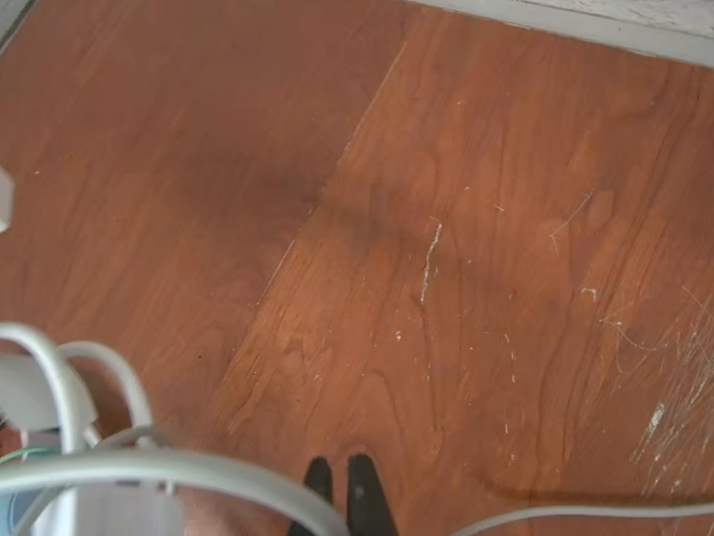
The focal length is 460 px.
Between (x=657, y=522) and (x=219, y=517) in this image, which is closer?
(x=657, y=522)

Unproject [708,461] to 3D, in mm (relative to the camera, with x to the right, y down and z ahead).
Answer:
(174, 88, 243)

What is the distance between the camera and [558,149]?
0.996 ft

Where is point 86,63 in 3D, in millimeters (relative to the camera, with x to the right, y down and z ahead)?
(-307, -217, 487)

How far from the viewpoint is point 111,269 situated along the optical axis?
39.4 centimetres

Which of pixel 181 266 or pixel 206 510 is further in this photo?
pixel 181 266

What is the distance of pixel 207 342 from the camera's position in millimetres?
347

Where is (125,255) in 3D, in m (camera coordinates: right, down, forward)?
(-0.204, -0.012, 0.394)

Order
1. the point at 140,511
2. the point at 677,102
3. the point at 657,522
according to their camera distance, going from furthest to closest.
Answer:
the point at 677,102 > the point at 657,522 > the point at 140,511

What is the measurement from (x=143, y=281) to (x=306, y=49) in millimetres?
236

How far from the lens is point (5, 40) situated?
2.009ft

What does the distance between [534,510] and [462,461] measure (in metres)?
0.042

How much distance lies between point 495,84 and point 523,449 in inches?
9.02

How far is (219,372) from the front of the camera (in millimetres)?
338

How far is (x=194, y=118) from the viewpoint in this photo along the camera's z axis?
413mm

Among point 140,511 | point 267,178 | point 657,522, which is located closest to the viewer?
point 140,511

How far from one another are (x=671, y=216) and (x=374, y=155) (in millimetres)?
193

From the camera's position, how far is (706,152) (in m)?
0.277

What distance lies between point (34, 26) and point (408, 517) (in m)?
0.665

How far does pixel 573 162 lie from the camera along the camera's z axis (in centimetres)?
29.9

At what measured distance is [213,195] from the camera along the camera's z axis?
382 millimetres

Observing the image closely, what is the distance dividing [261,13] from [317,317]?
0.289 m

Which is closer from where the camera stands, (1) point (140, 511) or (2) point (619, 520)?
(1) point (140, 511)
